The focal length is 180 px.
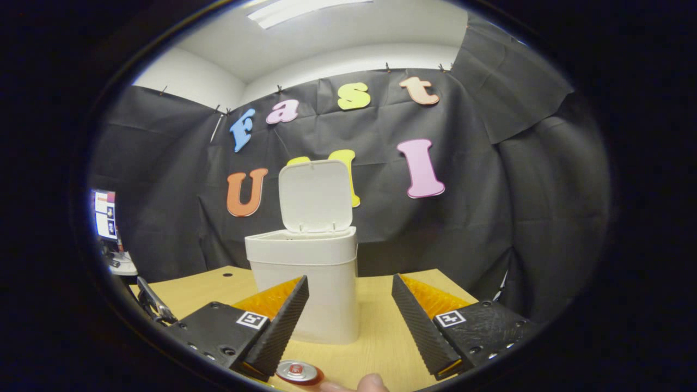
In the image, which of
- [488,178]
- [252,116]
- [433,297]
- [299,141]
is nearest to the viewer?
[433,297]

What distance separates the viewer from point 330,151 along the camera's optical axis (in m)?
0.828

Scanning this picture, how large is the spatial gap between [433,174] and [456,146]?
210mm

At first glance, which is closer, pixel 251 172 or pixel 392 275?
pixel 392 275

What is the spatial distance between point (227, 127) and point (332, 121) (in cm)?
95.2

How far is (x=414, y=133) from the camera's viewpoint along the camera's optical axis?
2.389 ft

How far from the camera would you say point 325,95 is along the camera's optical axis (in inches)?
35.68

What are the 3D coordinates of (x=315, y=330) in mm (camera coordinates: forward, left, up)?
(243, 70, -282)

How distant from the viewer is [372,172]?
76.5 cm

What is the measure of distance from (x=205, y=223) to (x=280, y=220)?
64.7 cm

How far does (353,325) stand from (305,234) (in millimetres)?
295

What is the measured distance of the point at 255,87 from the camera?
1251 millimetres

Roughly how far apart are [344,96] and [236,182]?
0.901 m

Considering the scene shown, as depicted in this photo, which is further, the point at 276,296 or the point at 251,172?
the point at 251,172

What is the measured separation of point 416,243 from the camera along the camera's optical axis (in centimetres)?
68.3

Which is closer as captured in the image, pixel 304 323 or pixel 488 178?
pixel 304 323

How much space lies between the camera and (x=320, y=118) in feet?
2.904

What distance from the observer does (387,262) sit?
0.702 m

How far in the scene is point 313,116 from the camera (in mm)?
896

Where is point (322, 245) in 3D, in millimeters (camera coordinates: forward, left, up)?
(247, 42, -73)

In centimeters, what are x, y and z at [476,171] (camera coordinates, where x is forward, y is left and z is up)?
(62.9, -57.5, 16.2)

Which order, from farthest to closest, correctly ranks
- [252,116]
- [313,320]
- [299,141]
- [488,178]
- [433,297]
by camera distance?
[252,116], [299,141], [488,178], [313,320], [433,297]

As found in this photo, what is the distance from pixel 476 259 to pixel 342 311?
68.8 centimetres
